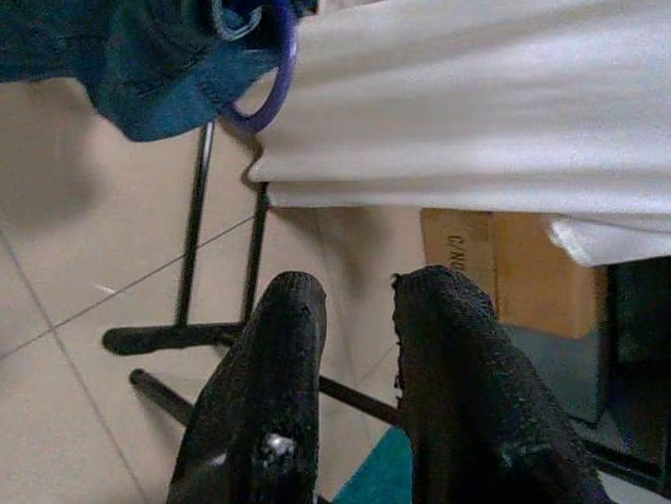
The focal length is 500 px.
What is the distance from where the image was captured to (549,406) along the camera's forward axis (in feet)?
0.22

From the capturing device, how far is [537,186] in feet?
1.77

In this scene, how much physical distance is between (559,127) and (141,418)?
71.5 cm

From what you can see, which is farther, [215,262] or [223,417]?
[215,262]

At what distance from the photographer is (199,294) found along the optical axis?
0.82 metres

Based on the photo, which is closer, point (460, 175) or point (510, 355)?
point (510, 355)

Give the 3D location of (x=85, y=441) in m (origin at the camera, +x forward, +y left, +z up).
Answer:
(0.716, 0.367, -0.278)

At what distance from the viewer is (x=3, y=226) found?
61.0cm

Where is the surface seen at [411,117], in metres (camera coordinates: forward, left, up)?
(0.581, -0.089, 0.160)

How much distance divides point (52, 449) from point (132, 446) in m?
0.12

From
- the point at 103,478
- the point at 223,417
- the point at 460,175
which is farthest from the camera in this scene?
the point at 103,478

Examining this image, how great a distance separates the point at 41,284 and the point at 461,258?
38.34 inches

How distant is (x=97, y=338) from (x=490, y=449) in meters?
0.75

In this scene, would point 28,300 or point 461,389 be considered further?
point 28,300

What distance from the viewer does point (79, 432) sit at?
704 millimetres

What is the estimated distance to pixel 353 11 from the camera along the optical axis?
529 mm

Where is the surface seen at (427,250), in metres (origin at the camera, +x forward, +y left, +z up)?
(1.364, -0.251, 0.006)

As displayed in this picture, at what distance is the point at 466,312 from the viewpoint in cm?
7.8

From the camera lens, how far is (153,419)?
31.14 inches

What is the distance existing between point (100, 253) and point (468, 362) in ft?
2.36

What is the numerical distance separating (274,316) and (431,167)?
547mm

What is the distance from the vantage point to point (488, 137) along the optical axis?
1.778ft

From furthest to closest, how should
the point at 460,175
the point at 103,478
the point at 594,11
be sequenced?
the point at 103,478
the point at 460,175
the point at 594,11
